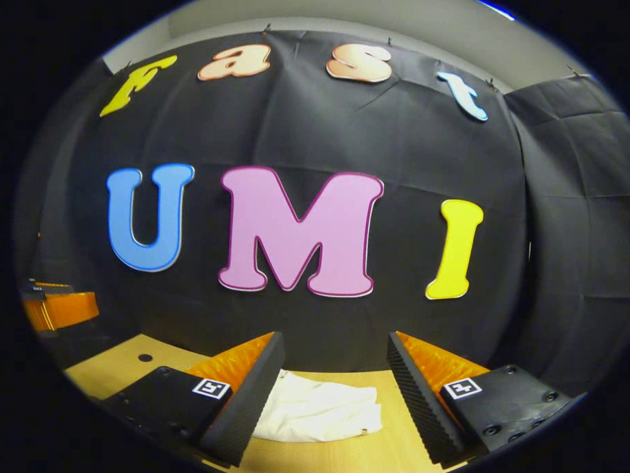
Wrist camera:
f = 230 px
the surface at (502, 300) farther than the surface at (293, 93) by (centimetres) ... 7.8
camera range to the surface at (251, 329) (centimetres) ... 50.0
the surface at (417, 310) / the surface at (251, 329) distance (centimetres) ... 44.2
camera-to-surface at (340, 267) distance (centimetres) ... 47.8
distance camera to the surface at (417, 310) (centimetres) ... 51.0
